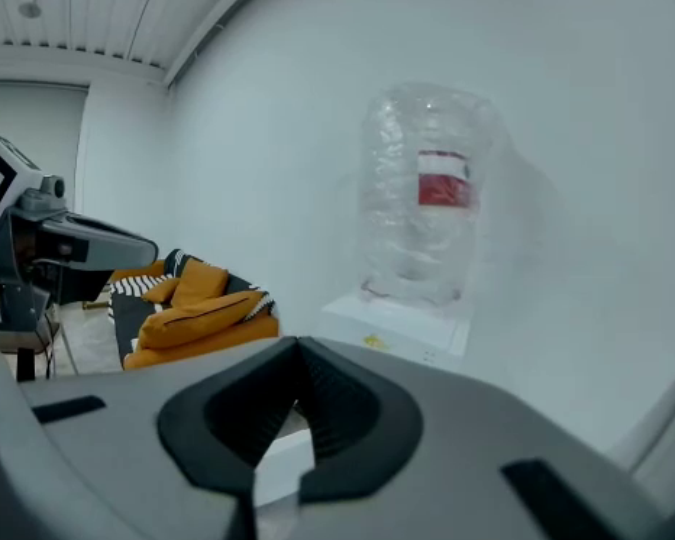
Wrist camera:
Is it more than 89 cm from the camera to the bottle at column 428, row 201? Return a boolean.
False
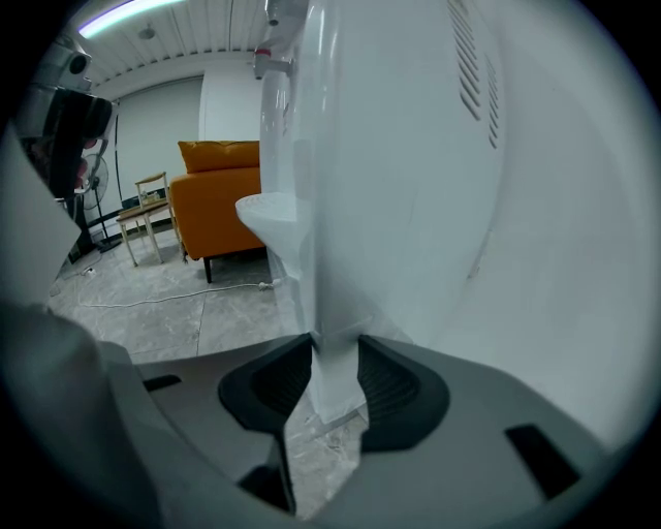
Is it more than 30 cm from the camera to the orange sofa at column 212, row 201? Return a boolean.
True
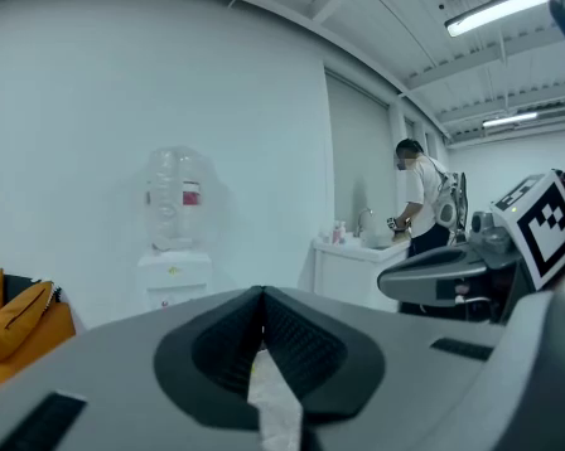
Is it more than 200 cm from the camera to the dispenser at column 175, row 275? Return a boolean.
False
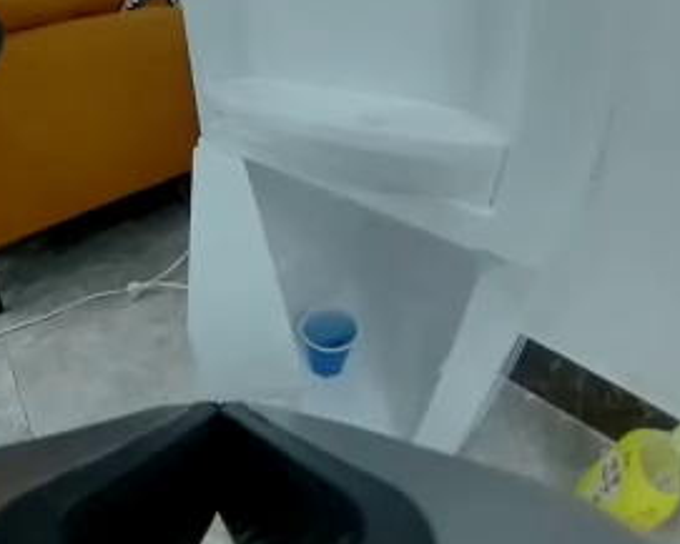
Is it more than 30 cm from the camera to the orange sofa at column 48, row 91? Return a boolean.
True
